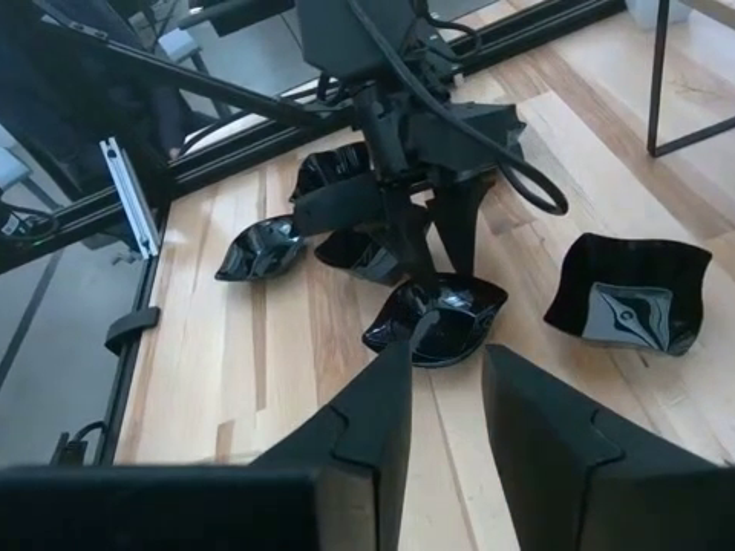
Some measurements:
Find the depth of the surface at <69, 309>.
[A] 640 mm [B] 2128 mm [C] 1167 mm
[B] 2128 mm

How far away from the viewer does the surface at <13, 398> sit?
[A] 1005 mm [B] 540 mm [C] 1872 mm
[C] 1872 mm

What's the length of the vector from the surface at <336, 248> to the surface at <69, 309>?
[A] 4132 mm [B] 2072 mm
[B] 2072 mm

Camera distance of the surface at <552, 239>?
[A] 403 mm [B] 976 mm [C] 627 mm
[A] 403 mm

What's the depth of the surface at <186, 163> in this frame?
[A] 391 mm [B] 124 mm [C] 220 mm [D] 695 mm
[D] 695 mm

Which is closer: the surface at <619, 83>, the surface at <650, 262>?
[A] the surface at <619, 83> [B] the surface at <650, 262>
[B] the surface at <650, 262>

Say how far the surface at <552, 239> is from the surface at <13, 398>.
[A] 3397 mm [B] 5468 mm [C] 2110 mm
[C] 2110 mm

